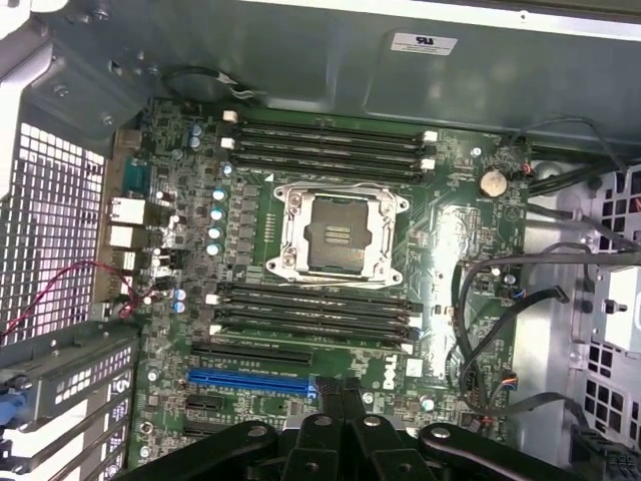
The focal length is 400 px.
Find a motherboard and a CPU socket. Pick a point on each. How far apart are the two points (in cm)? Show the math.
Motherboard: pixel (296, 250), depth ≈ 29.7 cm
CPU socket: pixel (337, 241), depth ≈ 30.2 cm
Offset in the image plane ≈ 3.1 cm
Depth offset = 30.2 − 29.7 = 0.5 cm
Distance = √(offset in the image plane² + depth offset²) = √(3.1² + 0.5²) = 3.1 cm
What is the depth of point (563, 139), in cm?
30.5
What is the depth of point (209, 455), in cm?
8.8
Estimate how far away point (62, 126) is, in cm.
21.4
